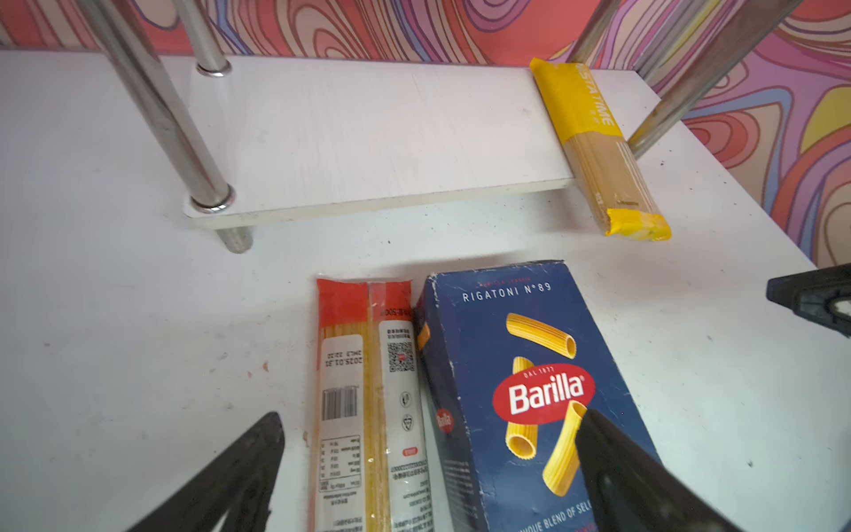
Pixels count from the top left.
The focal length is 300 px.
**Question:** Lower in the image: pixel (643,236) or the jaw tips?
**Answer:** The jaw tips

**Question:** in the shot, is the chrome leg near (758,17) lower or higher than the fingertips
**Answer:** Higher

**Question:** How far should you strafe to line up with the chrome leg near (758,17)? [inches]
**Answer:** Right: 11 in

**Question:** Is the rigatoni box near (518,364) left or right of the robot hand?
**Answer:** Right

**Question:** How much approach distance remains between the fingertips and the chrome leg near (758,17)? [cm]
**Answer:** 23 cm

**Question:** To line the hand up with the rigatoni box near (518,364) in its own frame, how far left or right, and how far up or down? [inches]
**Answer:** Right: 3 in, down: 3 in

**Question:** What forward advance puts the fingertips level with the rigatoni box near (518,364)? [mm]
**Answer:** 106 mm

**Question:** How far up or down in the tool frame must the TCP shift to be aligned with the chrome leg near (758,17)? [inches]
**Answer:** Up: 6 in

